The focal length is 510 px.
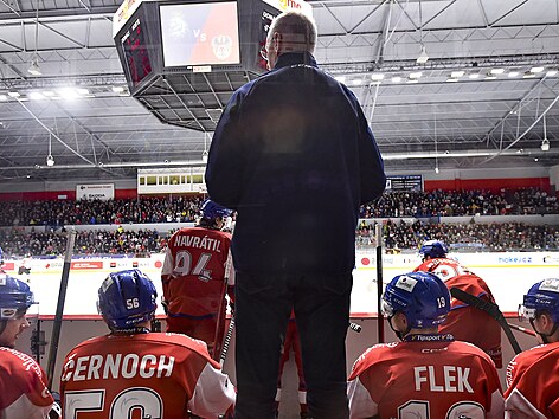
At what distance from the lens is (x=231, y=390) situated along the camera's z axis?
5.05 ft

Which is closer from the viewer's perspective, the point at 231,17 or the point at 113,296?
the point at 113,296

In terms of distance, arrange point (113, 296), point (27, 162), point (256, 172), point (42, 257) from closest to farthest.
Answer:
point (256, 172) < point (113, 296) < point (42, 257) < point (27, 162)

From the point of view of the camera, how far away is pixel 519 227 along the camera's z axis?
18.6 feet

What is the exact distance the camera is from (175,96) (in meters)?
4.50

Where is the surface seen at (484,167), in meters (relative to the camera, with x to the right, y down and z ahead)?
(2.91, -0.59, 7.17)

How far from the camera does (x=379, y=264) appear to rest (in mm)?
2819

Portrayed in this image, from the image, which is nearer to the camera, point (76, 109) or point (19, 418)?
point (19, 418)

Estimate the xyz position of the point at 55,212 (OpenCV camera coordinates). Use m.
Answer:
(-1.56, 0.02, 3.60)

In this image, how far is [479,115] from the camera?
11207 millimetres

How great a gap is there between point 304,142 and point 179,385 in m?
0.74

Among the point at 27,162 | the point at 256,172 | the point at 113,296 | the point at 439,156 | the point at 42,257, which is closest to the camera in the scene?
the point at 256,172

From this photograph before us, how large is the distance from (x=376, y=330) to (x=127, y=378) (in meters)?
1.78

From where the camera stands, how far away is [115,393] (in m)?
1.35

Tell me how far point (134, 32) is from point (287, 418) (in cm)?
334

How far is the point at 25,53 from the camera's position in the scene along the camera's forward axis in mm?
8741

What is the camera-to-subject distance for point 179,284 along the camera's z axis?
2.98 m

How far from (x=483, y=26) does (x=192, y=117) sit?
19.1 feet

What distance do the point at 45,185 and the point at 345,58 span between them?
5883 millimetres

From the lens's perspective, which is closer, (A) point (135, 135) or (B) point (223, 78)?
(B) point (223, 78)

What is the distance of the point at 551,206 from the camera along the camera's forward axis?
503 cm

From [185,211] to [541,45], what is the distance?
24.1 feet

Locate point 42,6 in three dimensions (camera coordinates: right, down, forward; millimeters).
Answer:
(-3434, -2939, 7472)
